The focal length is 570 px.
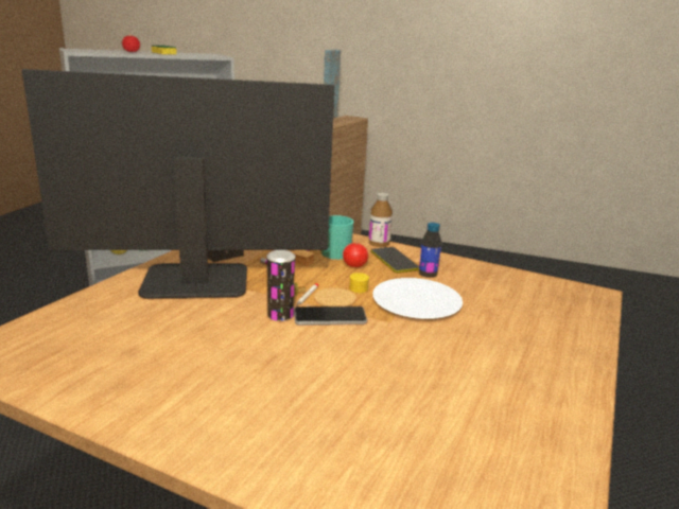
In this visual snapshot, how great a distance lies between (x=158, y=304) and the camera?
1.17 meters

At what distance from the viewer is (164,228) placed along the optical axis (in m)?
1.22

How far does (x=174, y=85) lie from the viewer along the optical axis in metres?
1.11

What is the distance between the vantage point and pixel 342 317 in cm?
113.3

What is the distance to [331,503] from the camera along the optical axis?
0.70 meters

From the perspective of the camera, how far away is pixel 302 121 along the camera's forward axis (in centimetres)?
116.6

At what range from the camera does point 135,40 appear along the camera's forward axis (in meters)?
2.61

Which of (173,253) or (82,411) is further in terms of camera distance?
(173,253)

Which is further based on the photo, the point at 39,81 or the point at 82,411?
the point at 39,81

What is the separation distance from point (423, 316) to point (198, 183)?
0.53 metres

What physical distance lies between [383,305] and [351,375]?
24.2 centimetres

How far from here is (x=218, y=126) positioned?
3.773 feet

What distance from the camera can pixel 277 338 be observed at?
1063mm

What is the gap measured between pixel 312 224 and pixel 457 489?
673 mm

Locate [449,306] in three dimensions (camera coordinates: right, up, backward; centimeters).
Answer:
(23.2, -11.1, -119.1)

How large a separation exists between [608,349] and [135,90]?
1.03 metres

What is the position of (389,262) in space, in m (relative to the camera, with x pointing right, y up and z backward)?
(0.125, -0.020, -1.409)

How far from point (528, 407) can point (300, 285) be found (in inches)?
22.53

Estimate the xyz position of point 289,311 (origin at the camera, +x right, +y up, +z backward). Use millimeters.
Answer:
(-98, -111, -1117)

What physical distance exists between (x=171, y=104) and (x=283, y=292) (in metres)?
0.43

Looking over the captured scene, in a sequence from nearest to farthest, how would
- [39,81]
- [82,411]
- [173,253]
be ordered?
[82,411] → [39,81] → [173,253]

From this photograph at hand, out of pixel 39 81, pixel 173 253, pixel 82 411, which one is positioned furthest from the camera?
pixel 173 253
